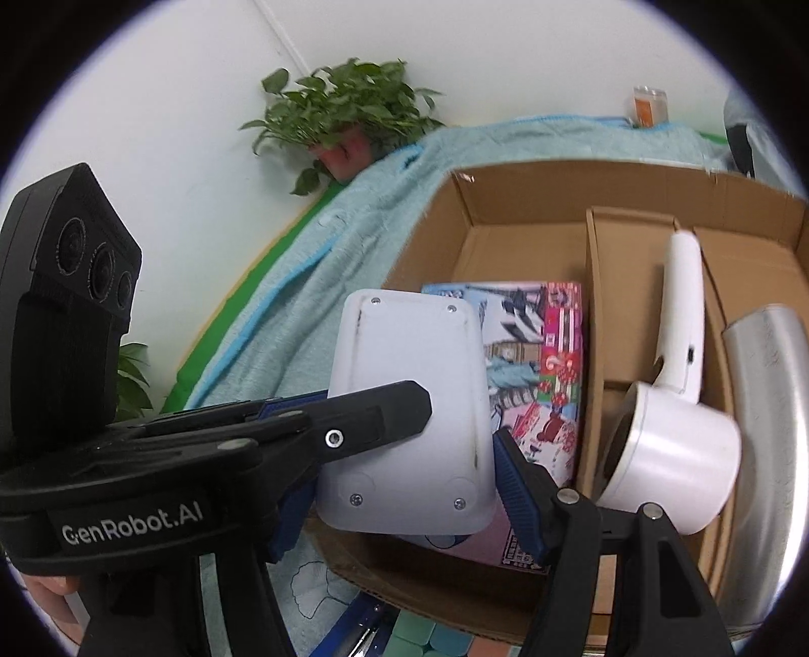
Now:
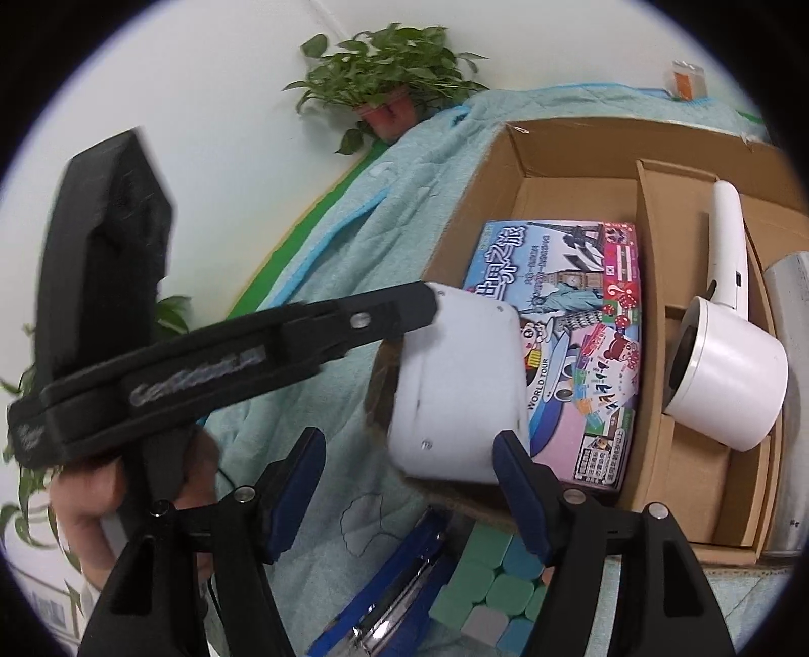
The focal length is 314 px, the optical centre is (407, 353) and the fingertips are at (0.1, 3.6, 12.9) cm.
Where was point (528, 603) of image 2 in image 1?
out of view
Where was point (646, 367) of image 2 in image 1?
[583, 448]
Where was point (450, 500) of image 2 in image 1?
[381, 582]
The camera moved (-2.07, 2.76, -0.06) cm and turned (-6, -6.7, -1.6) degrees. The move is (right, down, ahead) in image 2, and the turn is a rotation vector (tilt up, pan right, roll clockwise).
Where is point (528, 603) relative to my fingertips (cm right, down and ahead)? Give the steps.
Match in image 1: out of view, so can't triangulate
Estimated depth ≈ 8.5 cm
Right of the camera ≈ 4.7 cm
Down from the camera ≈ 9.7 cm
From the fingertips = (right, down, depth) - fingertips = (4.7, 9.7, 8.5) - (0.1, 3.6, 12.9) = (4.6, 6.1, -4.4) cm
Between the fingers? no
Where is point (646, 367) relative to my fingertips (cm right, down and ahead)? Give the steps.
Match in image 1: (583, 448)
Lens distortion: too large to triangulate
Estimated depth ≈ 11.3 cm
Right of the camera ≈ 11.0 cm
Down from the camera ≈ 0.6 cm
From the fingertips = (right, down, depth) - fingertips = (11.0, 0.6, 11.3) - (0.1, 3.6, 12.9) = (10.9, -3.0, -1.6) cm
Between the fingers? no
